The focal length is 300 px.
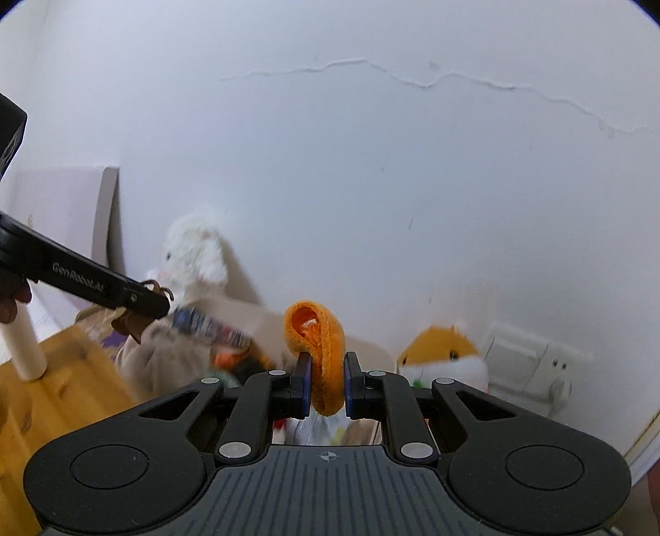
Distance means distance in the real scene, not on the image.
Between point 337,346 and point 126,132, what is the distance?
0.774m

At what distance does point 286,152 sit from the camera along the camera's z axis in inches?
16.58

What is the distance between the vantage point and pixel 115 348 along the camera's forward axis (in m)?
0.498

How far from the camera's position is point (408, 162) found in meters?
0.357

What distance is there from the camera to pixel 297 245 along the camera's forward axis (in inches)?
18.37

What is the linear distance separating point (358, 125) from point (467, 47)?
18.8 cm

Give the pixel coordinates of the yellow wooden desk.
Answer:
(62, 396)

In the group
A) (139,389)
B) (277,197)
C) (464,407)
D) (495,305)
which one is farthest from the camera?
(277,197)

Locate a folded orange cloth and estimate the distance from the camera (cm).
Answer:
[320,351], 12.7 cm

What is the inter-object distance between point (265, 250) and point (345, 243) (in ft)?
0.464

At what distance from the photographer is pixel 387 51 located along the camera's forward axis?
0.310 m

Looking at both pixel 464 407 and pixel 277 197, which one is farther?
pixel 277 197

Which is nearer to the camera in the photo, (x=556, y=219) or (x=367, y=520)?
(x=367, y=520)

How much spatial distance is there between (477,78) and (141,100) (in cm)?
67.3

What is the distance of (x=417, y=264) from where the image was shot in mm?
399

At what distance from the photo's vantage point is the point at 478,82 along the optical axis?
0.920 ft

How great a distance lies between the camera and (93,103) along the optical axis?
1.935ft

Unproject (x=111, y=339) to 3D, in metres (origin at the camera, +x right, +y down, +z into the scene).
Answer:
(-0.435, 0.090, 0.514)

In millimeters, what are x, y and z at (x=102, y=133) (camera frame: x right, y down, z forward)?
(-619, -446, 603)
